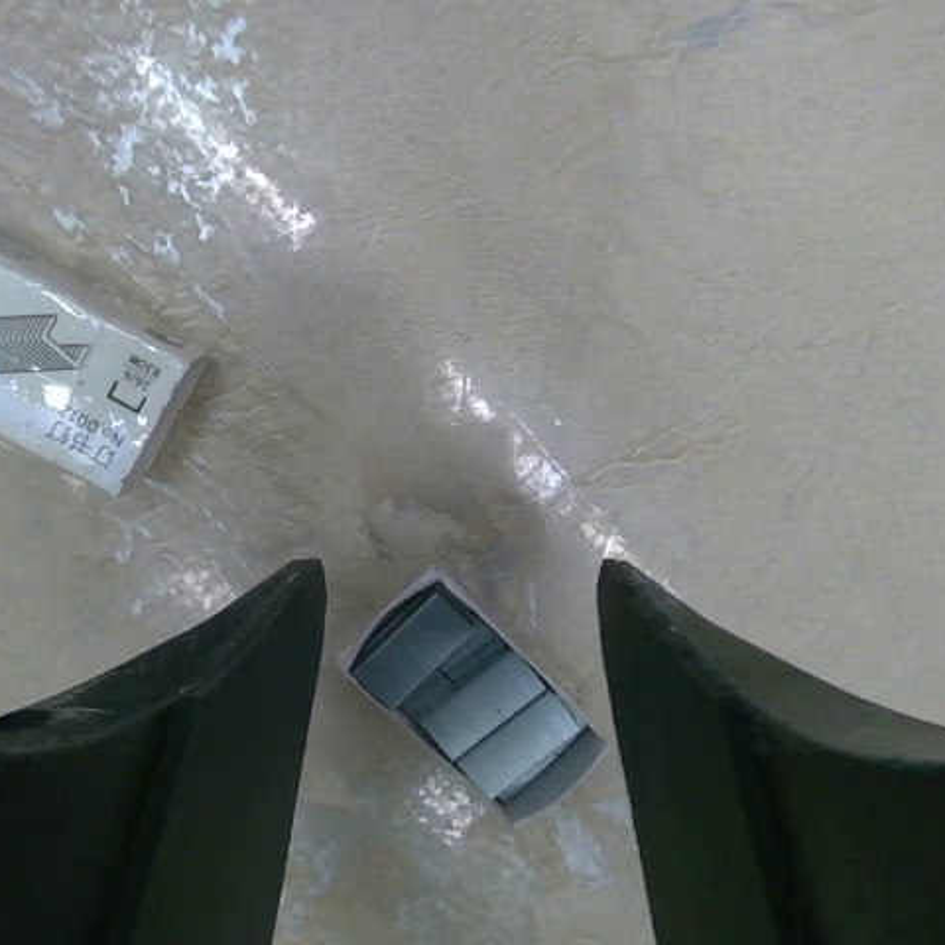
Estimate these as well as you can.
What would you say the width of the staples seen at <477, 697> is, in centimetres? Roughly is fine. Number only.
3

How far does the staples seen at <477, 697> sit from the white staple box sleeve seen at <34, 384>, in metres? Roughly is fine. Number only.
0.11

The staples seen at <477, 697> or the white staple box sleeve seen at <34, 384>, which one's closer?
white staple box sleeve

